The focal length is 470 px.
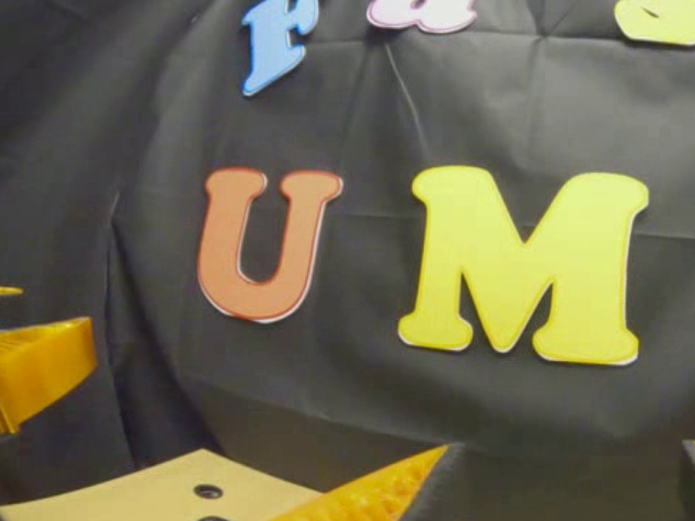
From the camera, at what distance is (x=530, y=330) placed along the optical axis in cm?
59.3

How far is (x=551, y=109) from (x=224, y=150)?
2.104ft

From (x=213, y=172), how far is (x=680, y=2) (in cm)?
100.7

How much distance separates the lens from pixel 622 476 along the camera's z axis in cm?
51.2

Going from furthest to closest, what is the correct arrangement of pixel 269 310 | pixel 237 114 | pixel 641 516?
pixel 237 114
pixel 269 310
pixel 641 516

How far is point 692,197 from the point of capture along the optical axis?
51.4 centimetres

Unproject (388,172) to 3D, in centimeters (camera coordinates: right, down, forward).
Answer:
(6.2, -15.9, 73.2)

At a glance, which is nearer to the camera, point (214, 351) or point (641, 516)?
point (641, 516)

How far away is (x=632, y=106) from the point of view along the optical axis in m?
0.591

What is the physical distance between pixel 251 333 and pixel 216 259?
17.2 centimetres

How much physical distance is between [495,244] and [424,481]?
1.836 ft

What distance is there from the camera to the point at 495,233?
2.092ft

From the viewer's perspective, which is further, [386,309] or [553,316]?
[386,309]

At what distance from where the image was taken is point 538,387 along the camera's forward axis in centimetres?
57.2

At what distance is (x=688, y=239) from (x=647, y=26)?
48.5 cm

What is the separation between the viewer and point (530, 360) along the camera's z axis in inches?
23.06

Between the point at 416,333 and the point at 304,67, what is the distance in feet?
2.058

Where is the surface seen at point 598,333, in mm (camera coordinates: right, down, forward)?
(332, 117, 543)

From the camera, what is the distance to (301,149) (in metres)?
0.821

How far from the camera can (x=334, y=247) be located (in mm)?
743

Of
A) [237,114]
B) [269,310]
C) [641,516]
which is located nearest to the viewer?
[641,516]

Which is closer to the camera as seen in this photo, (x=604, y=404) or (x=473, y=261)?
(x=604, y=404)

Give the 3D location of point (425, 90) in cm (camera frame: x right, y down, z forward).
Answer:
(11.3, -32.5, 73.2)
